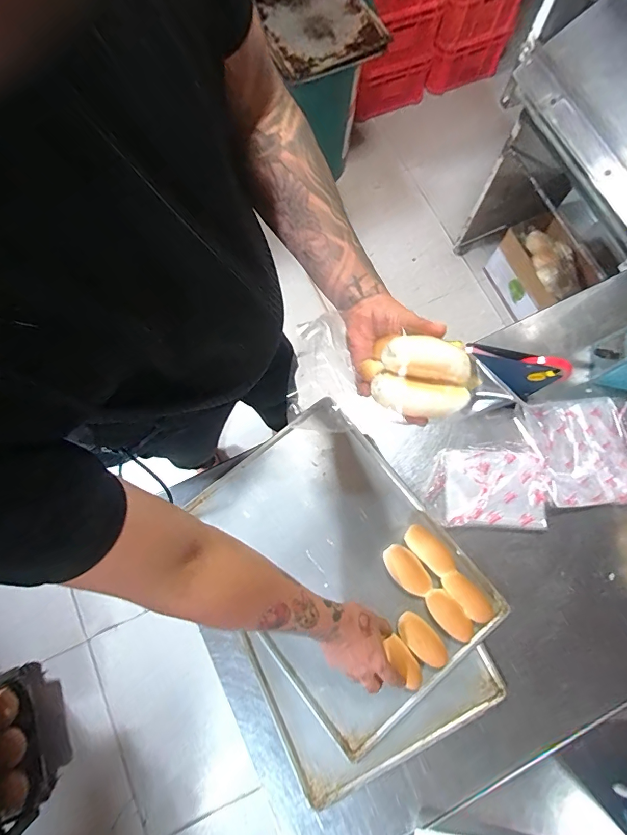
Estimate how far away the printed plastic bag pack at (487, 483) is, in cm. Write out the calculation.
Edges: (425, 489), (549, 493)
Actual size ≈ 20.4 cm
Apparent size = √((549 - 425)² + (493 - 489)²) = 124 px
Focal length ≈ 400 px
Distance from the camera = focal length × actual size / apparent size = 400 × 20.4 / 124 = 65.8 cm
